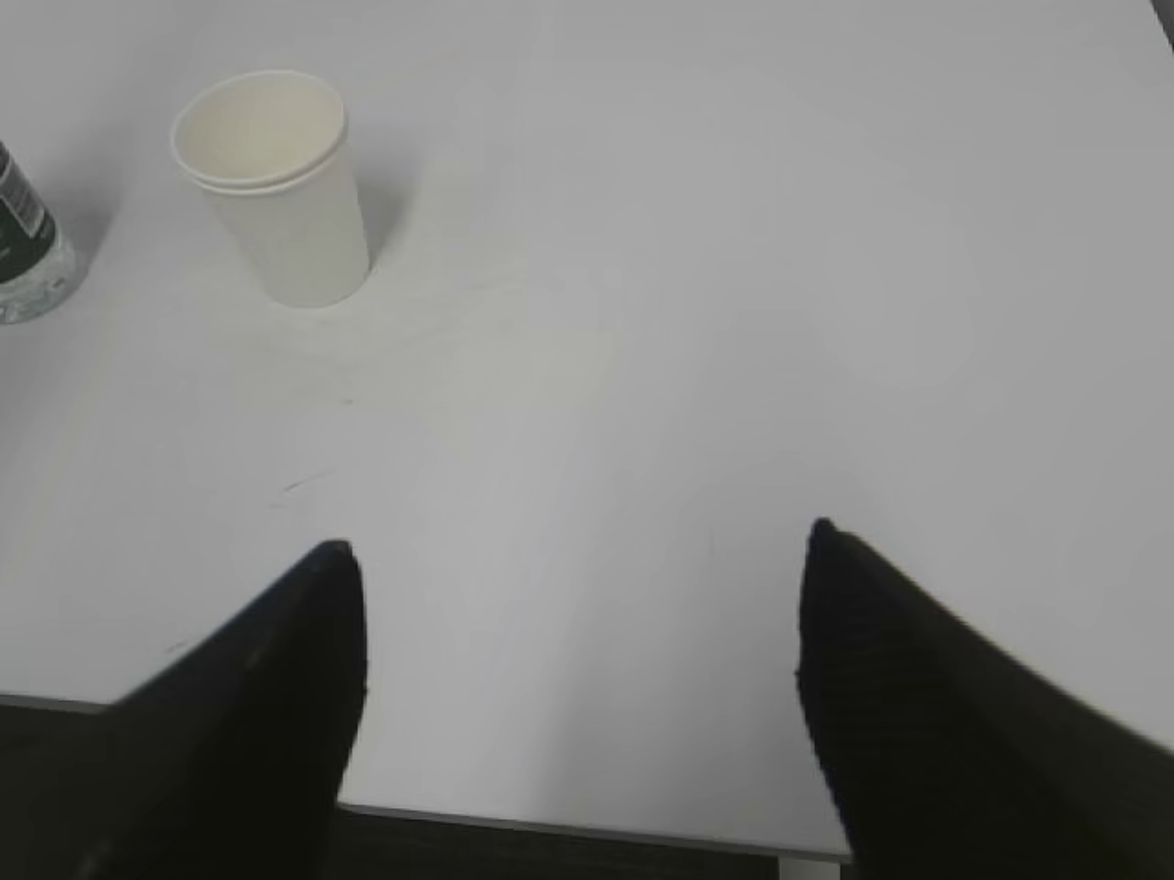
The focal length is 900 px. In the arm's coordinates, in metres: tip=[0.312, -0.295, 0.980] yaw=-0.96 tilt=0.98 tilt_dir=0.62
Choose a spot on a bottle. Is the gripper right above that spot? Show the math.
Bottle: at (43, 270)
Where the gripper would land: (582, 822)
Error right in the picture ≈ -0.251 m
Error up in the picture ≈ 0.245 m
Picture right, in the arm's axes = (cos(yaw), sin(yaw)) = (cos(-0.96), sin(-0.96)) = (0.574, -0.819)
Picture up, in the arm's axes = (-sin(yaw), cos(yaw)) = (0.819, 0.574)
Move = error right × picture right + error up × picture up = -0.251 × (0.574, -0.819) + 0.245 × (0.819, 0.574) = (0.057, 0.346) m
Target = tip + move = (0.312, -0.295) + (0.057, 0.346) = (0.369, 0.051) m
Distance to move = √(0.057² + 0.346²) = 0.351 m
Lined up (within 0.02 m)? 0.351 ≥ 0.02, so no
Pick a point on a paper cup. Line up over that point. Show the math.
Paper cup: at (259, 138)
Where the gripper would land: (582, 822)
Error right in the picture ≈ -0.140 m
Error up in the picture ≈ 0.278 m
Picture right, in the arm's axes = (cos(yaw), sin(yaw)) = (cos(-0.96), sin(-0.96)) = (0.574, -0.819)
Picture up, in the arm's axes = (-sin(yaw), cos(yaw)) = (0.819, 0.574)
Move = error right × picture right + error up × picture up = -0.140 × (0.574, -0.819) + 0.278 × (0.819, 0.574) = (0.147, 0.274) m
Target = tip + move = (0.312, -0.295) + (0.147, 0.274) = (0.459, -0.021) m
Distance to move = √(0.147² + 0.274²) = 0.311 m
Lined up before the move (within 0.02 m)? 0.311 ≥ 0.02, so no
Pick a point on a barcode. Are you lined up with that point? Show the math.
Barcode: at (19, 197)
Where the gripper would land: (582, 822)
Error right in the picture ≈ -0.248 m
Error up in the picture ≈ 0.256 m
Picture right, in the arm's axes = (cos(yaw), sin(yaw)) = (cos(-0.96), sin(-0.96)) = (0.574, -0.819)
Picture up, in the arm's axes = (-sin(yaw), cos(yaw)) = (0.819, 0.574)
Move = error right × picture right + error up × picture up = -0.248 × (0.574, -0.819) + 0.256 × (0.819, 0.574) = (0.067, 0.350) m
Target = tip + move = (0.312, -0.295) + (0.067, 0.350) = (0.379, 0.055) m
Distance to move = √(0.067² + 0.350²) = 0.356 m
Lined up (within 0.02 m)? 0.356 ≥ 0.02, so no
